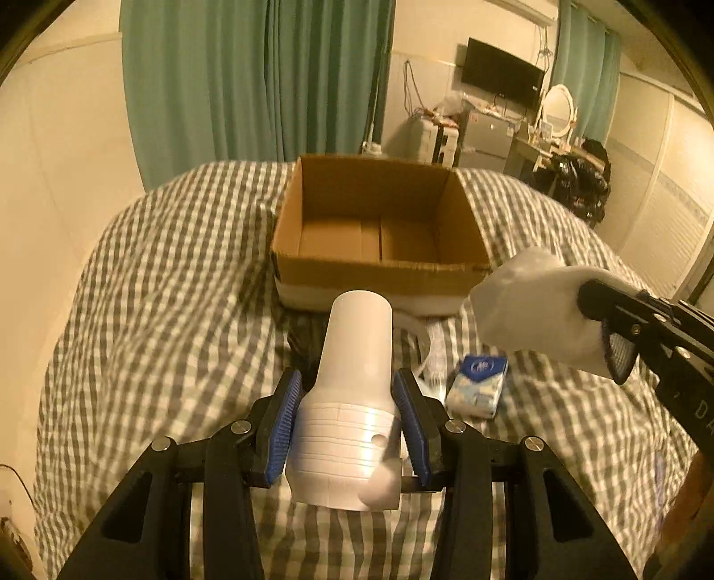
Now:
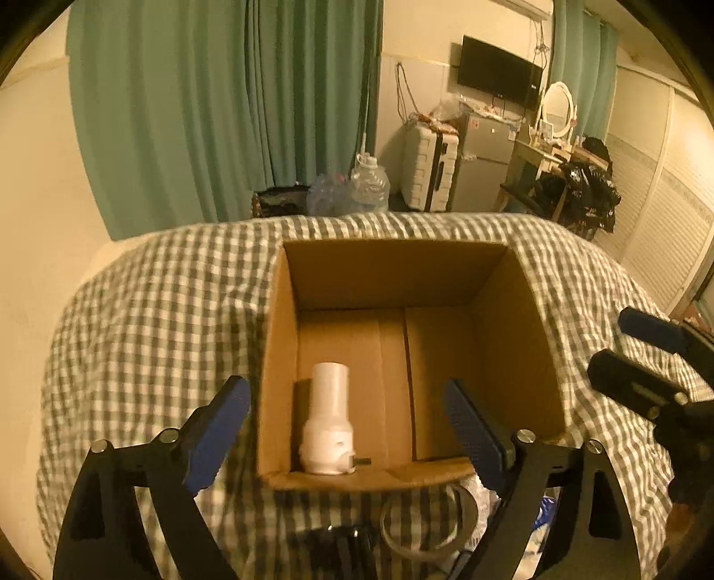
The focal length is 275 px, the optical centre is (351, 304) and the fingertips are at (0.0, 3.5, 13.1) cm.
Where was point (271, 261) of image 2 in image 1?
[287, 183]
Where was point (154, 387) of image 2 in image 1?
[193, 249]
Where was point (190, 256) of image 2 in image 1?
[231, 174]
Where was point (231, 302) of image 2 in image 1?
[257, 204]
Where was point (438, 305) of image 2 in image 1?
[406, 218]
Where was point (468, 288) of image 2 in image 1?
[428, 205]
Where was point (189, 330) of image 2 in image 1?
[225, 218]
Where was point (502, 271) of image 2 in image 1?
[450, 188]
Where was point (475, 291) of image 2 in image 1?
[434, 208]
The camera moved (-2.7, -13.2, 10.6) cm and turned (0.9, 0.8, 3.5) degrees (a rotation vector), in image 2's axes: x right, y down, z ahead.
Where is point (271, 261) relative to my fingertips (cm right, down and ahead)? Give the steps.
Same point in image 1: (287, 183)
Lens distortion: too large to triangulate
Estimated depth: about 29.5 cm
Right of the camera: about -8.9 cm
Down from the camera: about -4.8 cm
Offset = (right, down, depth) - fingertips = (-8.9, -4.8, 29.5) - (0.0, 3.5, 13.1) = (-8.9, -8.3, 16.4) cm
Would closing now pinch that exact spot? no
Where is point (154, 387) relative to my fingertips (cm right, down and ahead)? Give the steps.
Same point in image 1: (193, 249)
Lens distortion: too large to triangulate
Estimated depth: about 20.1 cm
Right of the camera: about -18.5 cm
Down from the camera: about 7.8 cm
Offset = (right, down, depth) - fingertips = (-18.5, 7.8, 20.1) - (0.0, 3.5, 13.1) = (-18.5, 4.3, 7.0) cm
Would closing now pinch that exact spot? no
